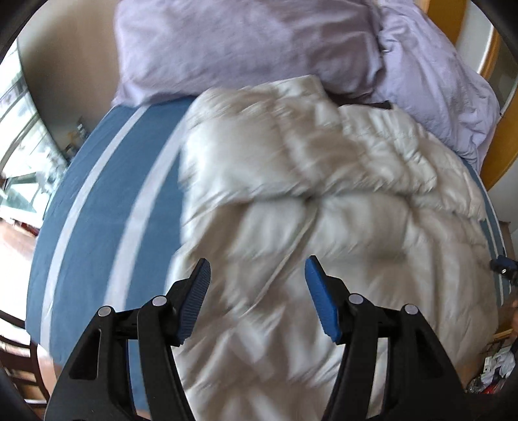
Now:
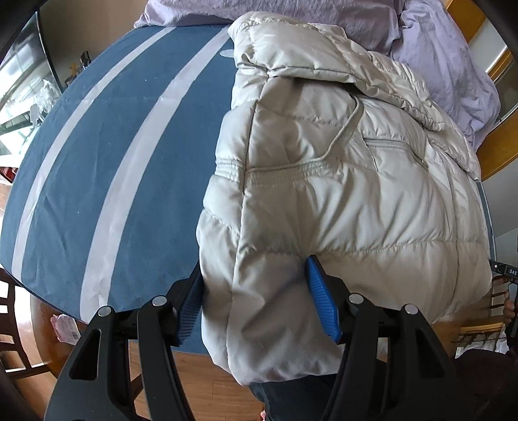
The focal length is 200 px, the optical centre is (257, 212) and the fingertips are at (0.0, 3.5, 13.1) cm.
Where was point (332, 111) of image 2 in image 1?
[276, 238]
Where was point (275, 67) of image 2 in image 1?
[209, 199]
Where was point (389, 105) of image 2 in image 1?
[358, 194]
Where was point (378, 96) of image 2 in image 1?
[342, 191]
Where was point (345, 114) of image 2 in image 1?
[292, 237]
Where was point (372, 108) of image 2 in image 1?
[333, 212]
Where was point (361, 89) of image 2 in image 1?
[318, 192]
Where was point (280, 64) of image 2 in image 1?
[215, 193]
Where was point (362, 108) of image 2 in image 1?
[318, 218]
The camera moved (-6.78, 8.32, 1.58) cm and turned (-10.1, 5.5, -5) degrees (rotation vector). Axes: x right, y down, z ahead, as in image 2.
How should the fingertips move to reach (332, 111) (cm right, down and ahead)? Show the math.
Match in image 1: (276, 238)
Lens distortion: too large to triangulate
Depth: about 15.4 cm
Right of the camera: about 6.7 cm
Down from the camera: about -9.0 cm
Offset = (right, down, depth) - fingertips = (6.7, -9.0, 15.4) - (0.0, 3.5, 13.1) = (6.7, -12.5, 2.3) cm
Would closing now pinch that exact spot? no
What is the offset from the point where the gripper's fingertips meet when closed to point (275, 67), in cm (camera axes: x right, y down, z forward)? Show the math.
Match in image 1: (209, 199)
Lens distortion: too large to triangulate
Depth: about 14.6 cm
Right of the camera: about 1.6 cm
Down from the camera: about -13.1 cm
Offset = (right, down, depth) - fingertips = (1.6, -13.1, 14.6) - (0.0, 3.5, 13.1) = (1.6, -16.6, 1.5) cm
Would closing now pinch that exact spot? no
